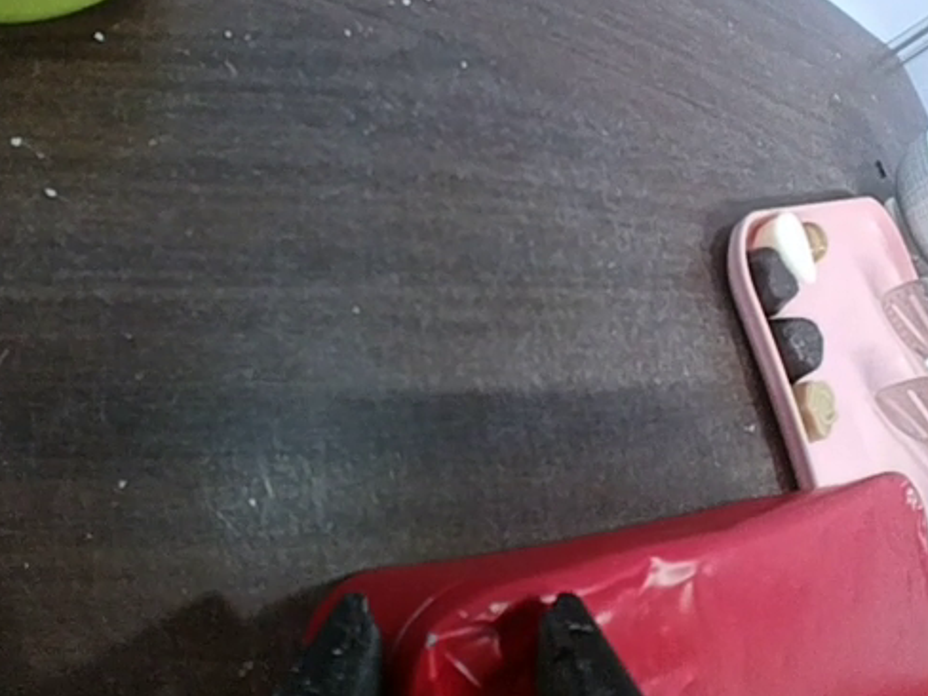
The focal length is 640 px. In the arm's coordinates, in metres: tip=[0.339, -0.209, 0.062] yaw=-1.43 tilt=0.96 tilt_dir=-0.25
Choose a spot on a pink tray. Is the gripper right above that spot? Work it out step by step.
Pink tray: at (868, 263)
Where the gripper would land: (459, 625)
Gap right in the image: about 0.313 m
Gap up in the image: about 0.170 m
Image right, in the arm's axes = (cos(yaw), sin(yaw)) = (cos(-1.43), sin(-1.43)) = (0.140, -0.990)
Image up, in the arm's axes = (-sin(yaw), cos(yaw)) = (0.990, 0.140)
Move = gap right * image right + gap up * image up = 0.313 * (0.140, -0.990) + 0.170 * (0.990, 0.140) = (0.212, -0.286) m
Goal = tip + move = (0.339, -0.209) + (0.212, -0.286) = (0.551, -0.495) m
Length of the move = sqrt(0.212^2 + (-0.286)^2) = 0.356 m
Lined up (within 0.02 m)? 0.356 >= 0.02, so no
